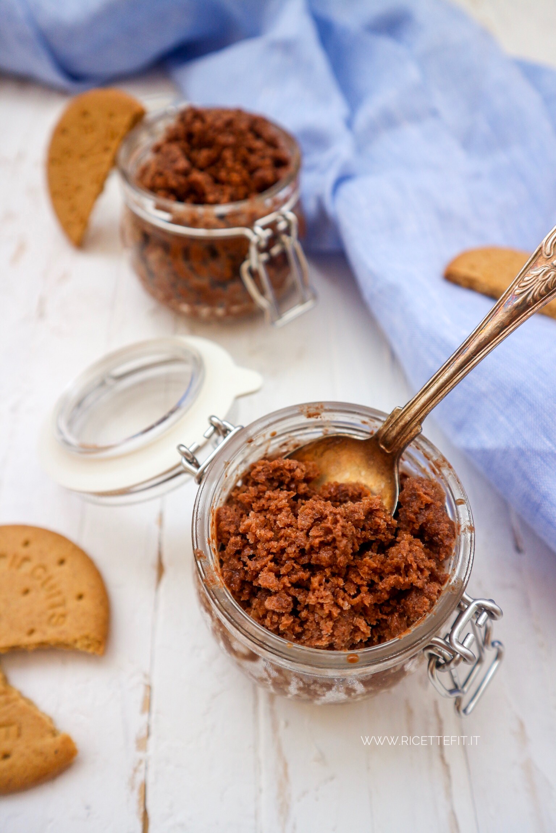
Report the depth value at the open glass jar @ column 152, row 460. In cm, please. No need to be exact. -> Roughly 27 cm.
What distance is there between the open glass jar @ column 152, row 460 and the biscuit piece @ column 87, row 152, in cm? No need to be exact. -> Roughly 17 cm.
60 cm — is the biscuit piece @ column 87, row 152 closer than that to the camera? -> yes
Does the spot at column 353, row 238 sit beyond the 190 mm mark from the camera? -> yes
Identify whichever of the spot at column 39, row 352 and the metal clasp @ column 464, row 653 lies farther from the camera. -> Farther: the spot at column 39, row 352
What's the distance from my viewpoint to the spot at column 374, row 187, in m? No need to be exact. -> I'd say 0.35 m.
